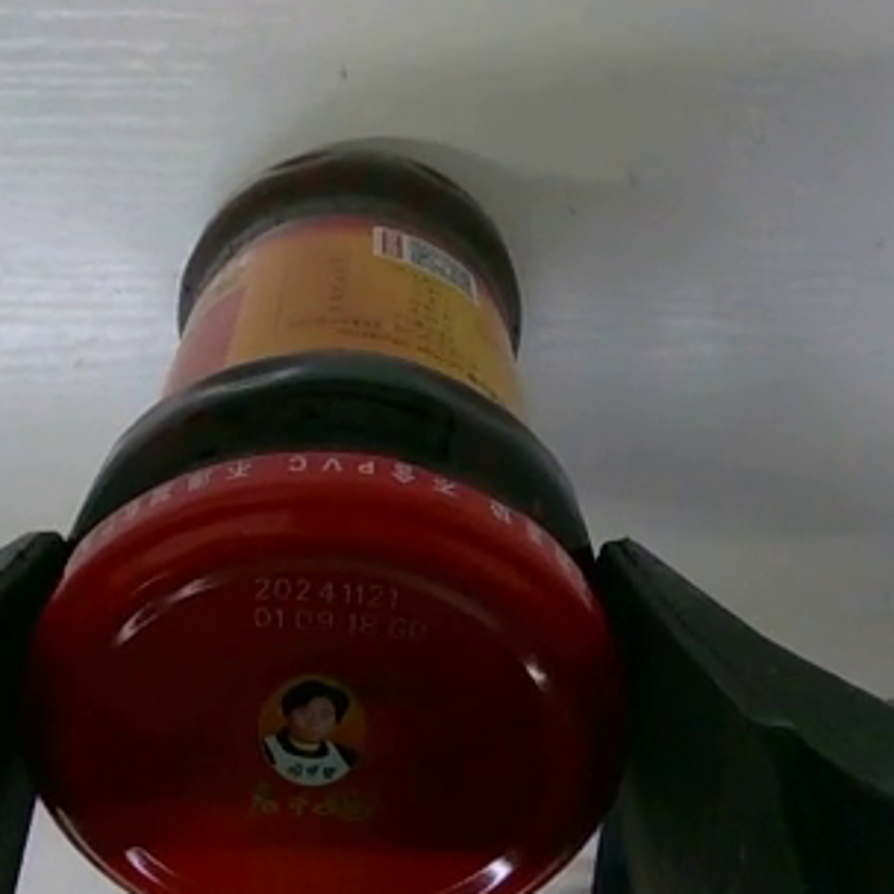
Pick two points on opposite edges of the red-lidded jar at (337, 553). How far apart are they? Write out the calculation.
Real span ~ 6.2 cm
Edge pixels: (42, 622), (572, 499)
Span in the image = sqrt((572 - 42)**2 + (622 - 499)**2) = 544 px
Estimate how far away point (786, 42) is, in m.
0.22
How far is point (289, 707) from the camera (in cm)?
12.1
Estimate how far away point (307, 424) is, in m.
0.13
